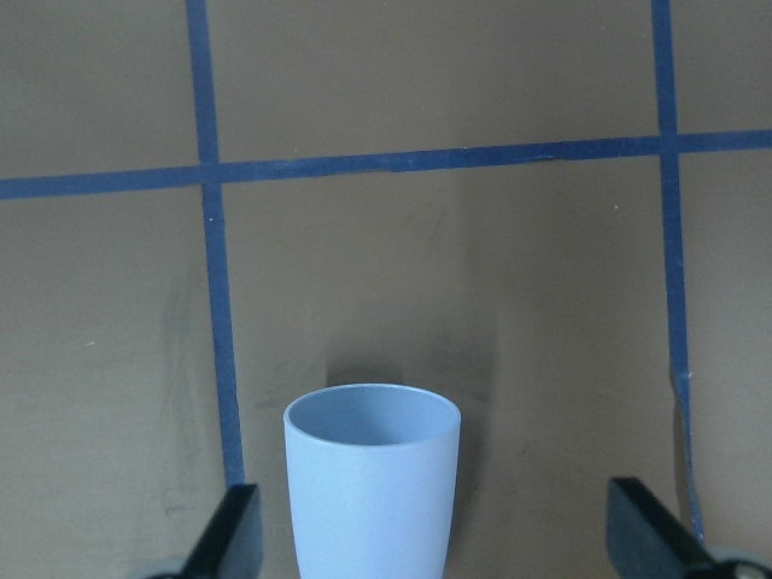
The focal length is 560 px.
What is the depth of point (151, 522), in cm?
29.0
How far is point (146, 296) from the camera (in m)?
0.284
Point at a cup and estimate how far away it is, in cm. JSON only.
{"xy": [368, 525], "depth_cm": 22.4}
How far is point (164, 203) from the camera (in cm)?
28.2
